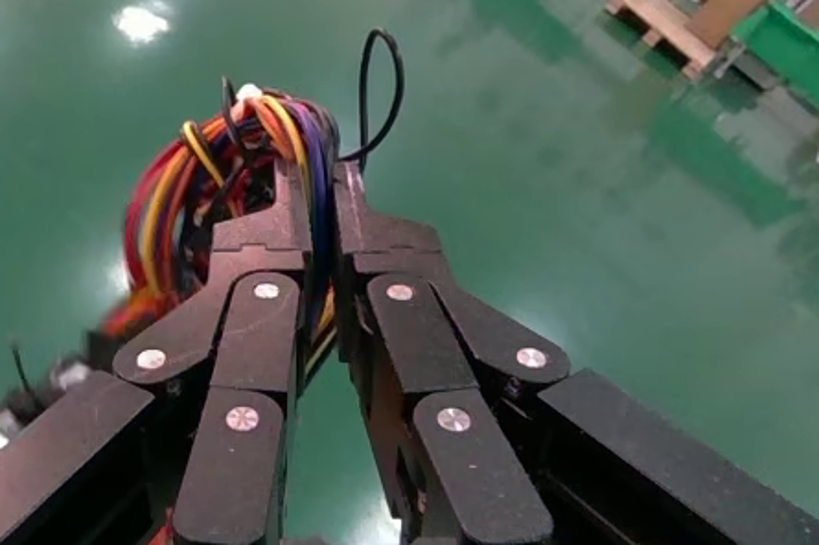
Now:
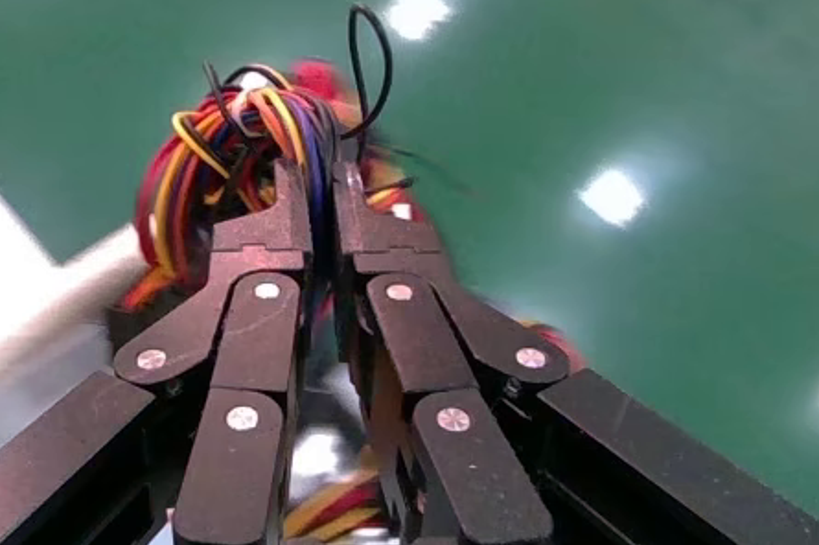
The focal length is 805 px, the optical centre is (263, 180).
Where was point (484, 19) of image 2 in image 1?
[367, 196]
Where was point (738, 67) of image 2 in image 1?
[602, 249]
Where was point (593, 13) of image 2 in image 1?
[468, 194]
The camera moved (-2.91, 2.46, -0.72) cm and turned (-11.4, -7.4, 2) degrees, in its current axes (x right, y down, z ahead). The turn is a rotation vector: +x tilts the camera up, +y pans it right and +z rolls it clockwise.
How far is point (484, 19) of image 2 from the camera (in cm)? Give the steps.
Same point in image 1: (367, 196)
Lens distortion: small
Without the rotation = (367, 196) rotated by (11.4, 7.4, -2) degrees = (476, 27)
Disparity in x = 476 - 484 = -8 px, too small to triangulate
Depth ≈ 235.7 cm
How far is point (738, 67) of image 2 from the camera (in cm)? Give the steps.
Same point in image 1: (602, 249)
Lens distortion: small
Without the rotation = (602, 249) rotated by (11.4, 7.4, -2) degrees = (734, 73)
Disparity in y = 73 - 67 = 6 px, too small to triangulate
Depth ≈ 278.1 cm
